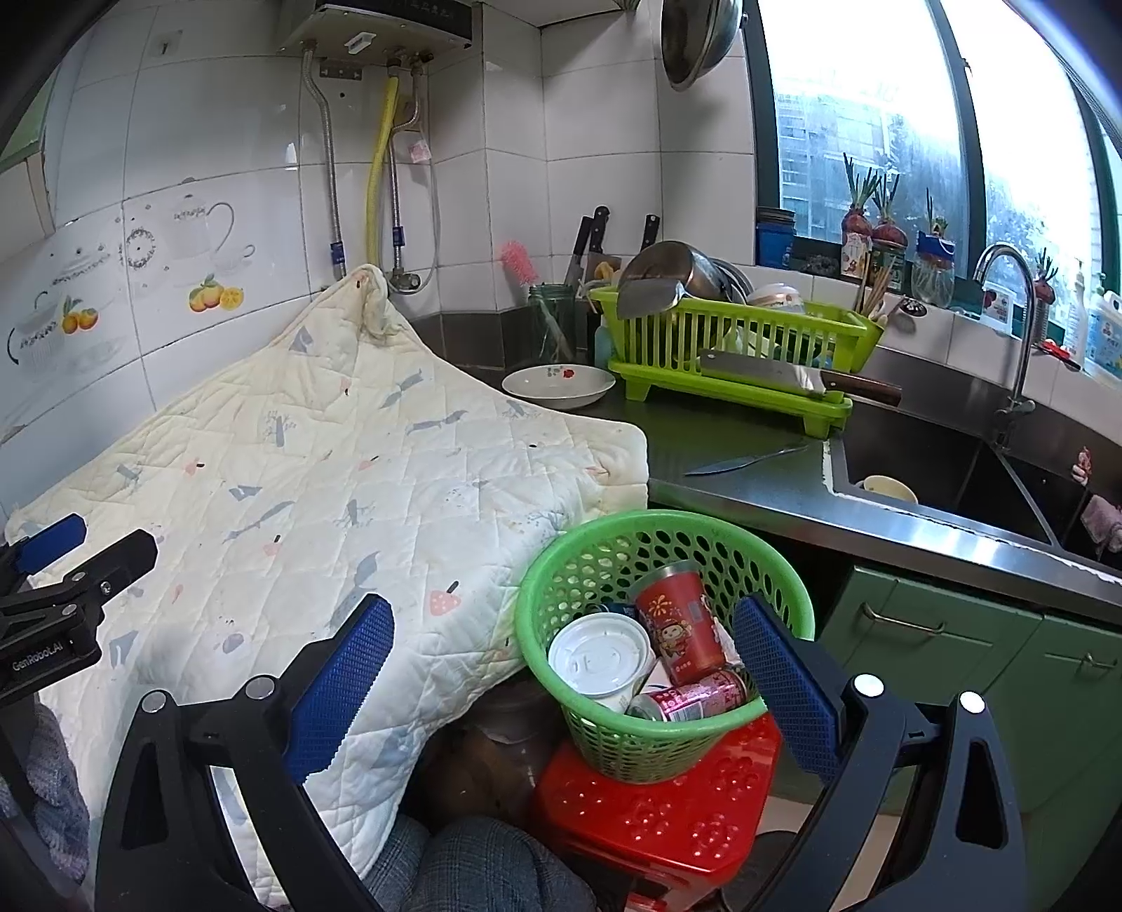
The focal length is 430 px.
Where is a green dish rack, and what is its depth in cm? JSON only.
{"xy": [660, 346], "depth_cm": 61.7}
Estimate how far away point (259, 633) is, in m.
0.273
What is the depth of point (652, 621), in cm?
42.0
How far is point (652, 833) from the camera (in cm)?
35.5
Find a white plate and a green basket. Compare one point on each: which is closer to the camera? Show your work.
White plate: at (535, 381), depth ≈ 73.5 cm
Green basket: at (594, 562), depth ≈ 46.7 cm
Comparison: 46.7 < 73.5
Closer to the camera: green basket
